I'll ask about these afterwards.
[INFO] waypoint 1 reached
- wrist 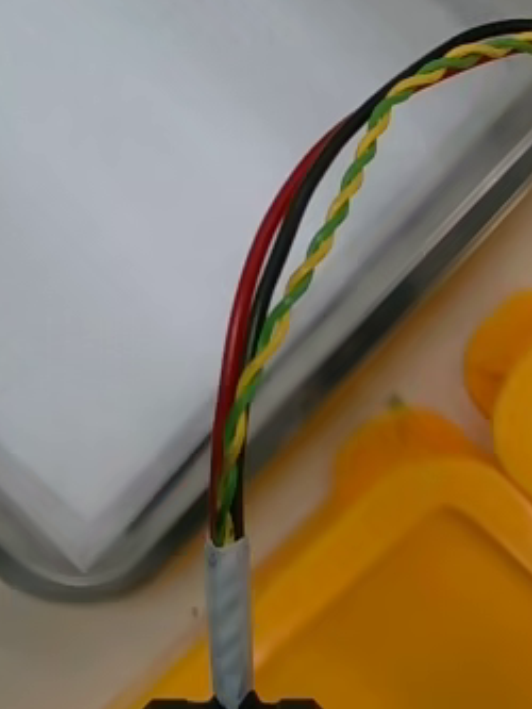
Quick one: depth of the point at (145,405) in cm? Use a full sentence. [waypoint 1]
Seen from the camera, the point at (145,405) lies at a depth of 29.6 centimeters.
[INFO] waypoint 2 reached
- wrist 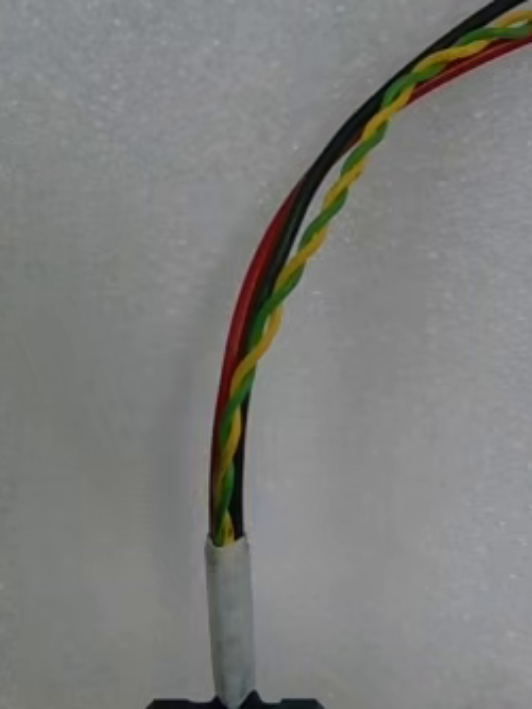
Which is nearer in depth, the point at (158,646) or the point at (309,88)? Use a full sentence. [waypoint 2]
From the camera's viewpoint, the closer of the point at (158,646) and the point at (309,88) is the point at (309,88).
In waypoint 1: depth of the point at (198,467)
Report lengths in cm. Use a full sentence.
Relative to the camera, the point at (198,467) sits at a depth of 28.8 centimeters.
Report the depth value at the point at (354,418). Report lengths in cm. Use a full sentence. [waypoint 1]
The camera sees the point at (354,418) at a depth of 30.4 centimeters.
